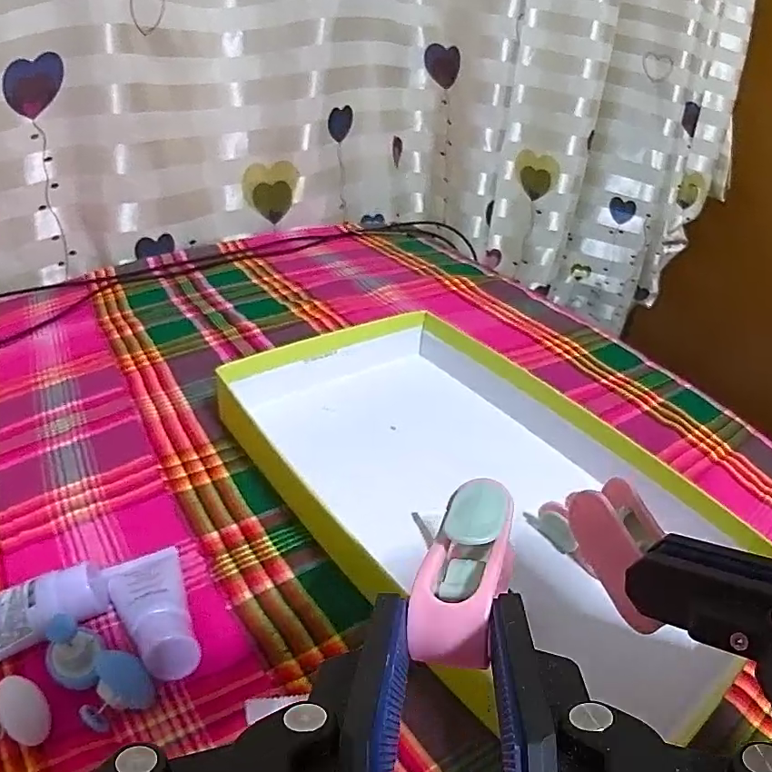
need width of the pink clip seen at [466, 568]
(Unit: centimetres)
2.1 cm
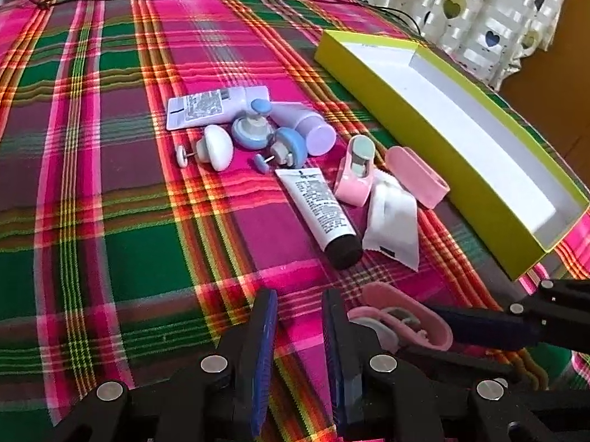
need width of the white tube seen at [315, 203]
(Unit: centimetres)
2.0 cm
